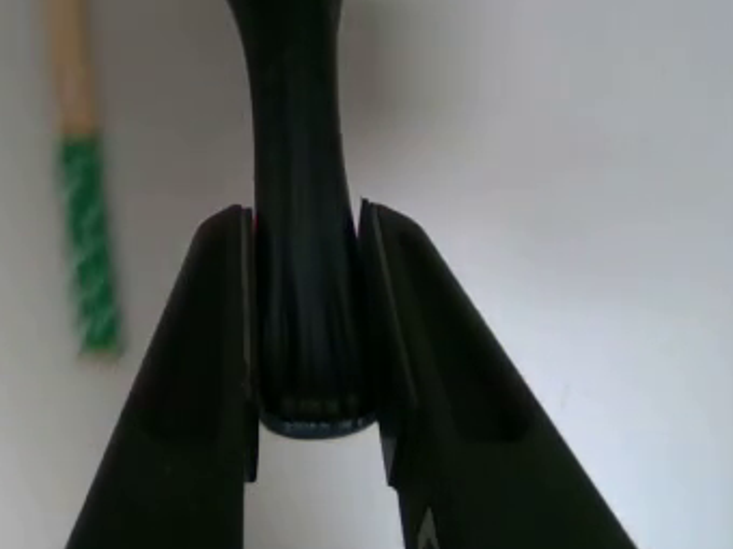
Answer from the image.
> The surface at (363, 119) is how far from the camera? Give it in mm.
213 millimeters
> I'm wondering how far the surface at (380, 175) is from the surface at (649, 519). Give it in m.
0.142 meters
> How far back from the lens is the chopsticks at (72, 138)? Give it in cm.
21.3 centimeters
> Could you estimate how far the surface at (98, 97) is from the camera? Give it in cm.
20.8 centimeters
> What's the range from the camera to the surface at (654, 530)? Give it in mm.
248 millimeters
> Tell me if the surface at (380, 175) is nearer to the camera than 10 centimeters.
no
